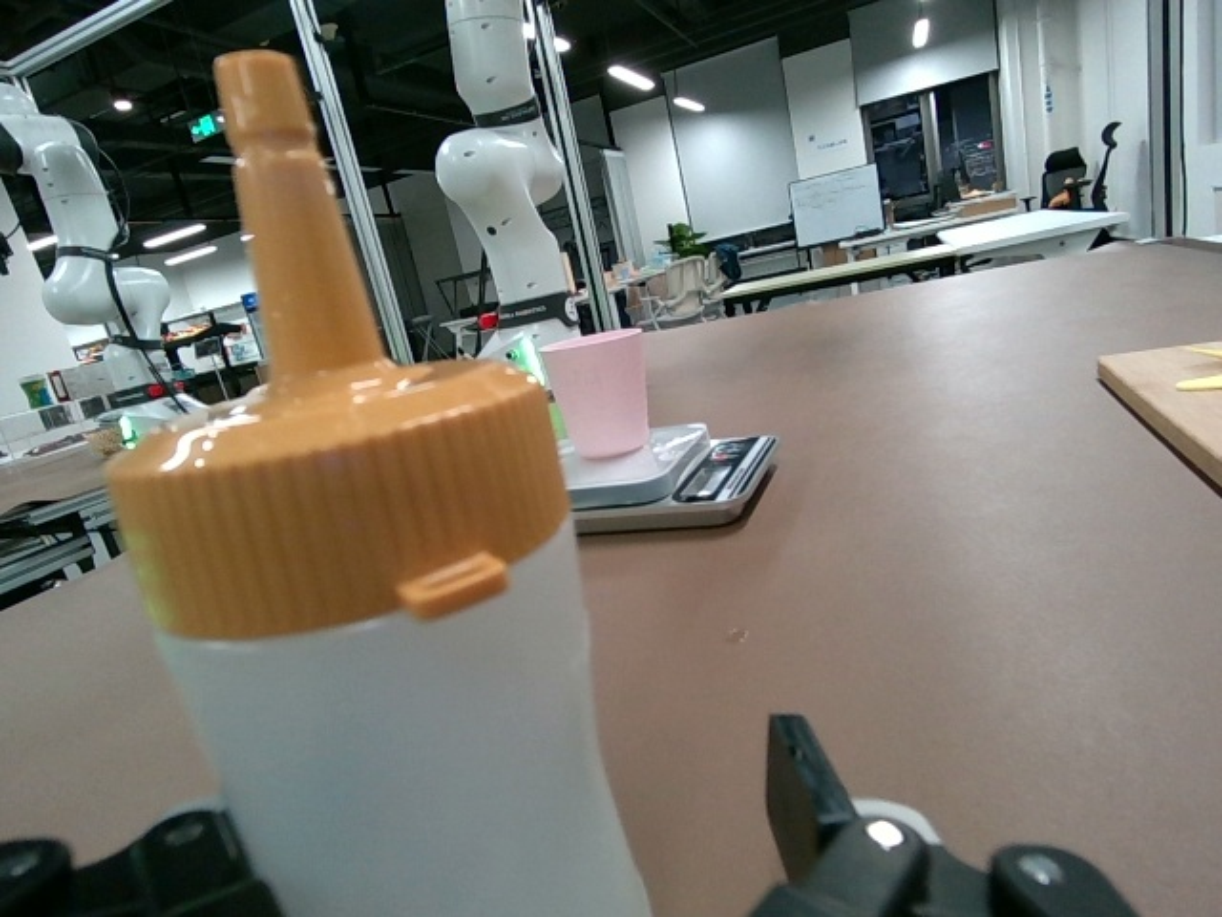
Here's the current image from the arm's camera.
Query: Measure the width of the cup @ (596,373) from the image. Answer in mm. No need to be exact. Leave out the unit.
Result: 61
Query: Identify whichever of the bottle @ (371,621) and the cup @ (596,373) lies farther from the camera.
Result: cup
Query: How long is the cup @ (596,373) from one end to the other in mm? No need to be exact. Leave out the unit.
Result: 86
